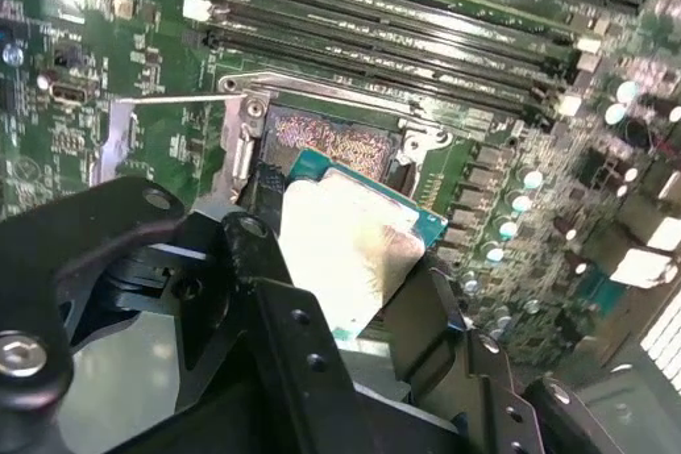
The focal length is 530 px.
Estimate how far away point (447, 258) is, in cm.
25.7
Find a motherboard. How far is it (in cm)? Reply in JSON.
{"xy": [509, 88], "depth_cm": 21.6}
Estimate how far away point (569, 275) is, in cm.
27.0
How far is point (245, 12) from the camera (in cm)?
19.9
